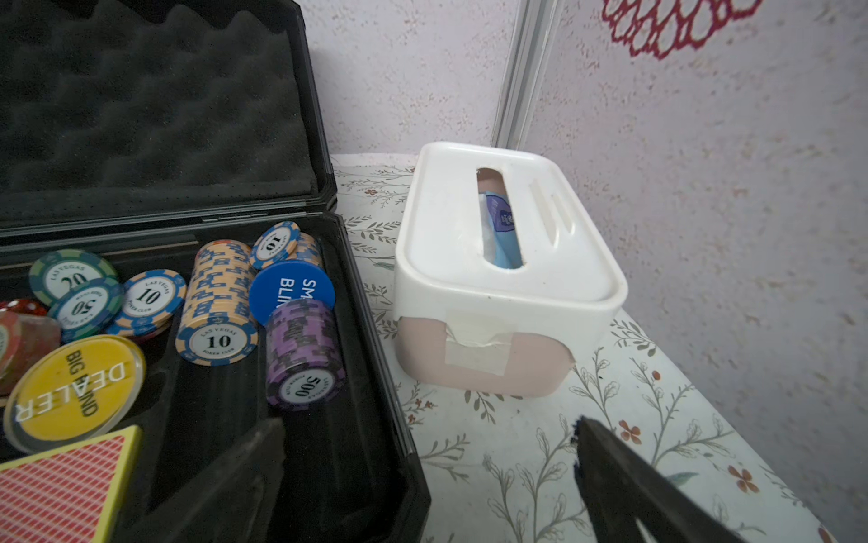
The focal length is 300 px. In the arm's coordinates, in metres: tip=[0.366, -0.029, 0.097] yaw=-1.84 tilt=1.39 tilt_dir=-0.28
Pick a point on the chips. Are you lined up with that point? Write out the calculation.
Chips: at (215, 324)
Where the gripper would land if it went straight down: (425, 488)
Offset right in the image ≈ -0.120 m
Offset up in the image ≈ 0.072 m
Image right, in the arm's axes = (cos(yaw), sin(yaw)) = (cos(-1.84), sin(-1.84)) = (-0.266, -0.964)
Image up, in the arm's axes = (-sin(yaw), cos(yaw)) = (0.964, -0.266)
Move = offset right · image right + offset up · image up = -0.120 · (-0.266, -0.964) + 0.072 · (0.964, -0.266) = (0.101, 0.097) m
Target = tip + move = (0.366, -0.029) + (0.101, 0.097) = (0.467, 0.068) m
Distance to move = √(0.101² + 0.097²) = 0.140 m
Lined up (within 0.02 m)? 0.140 ≥ 0.02, so no
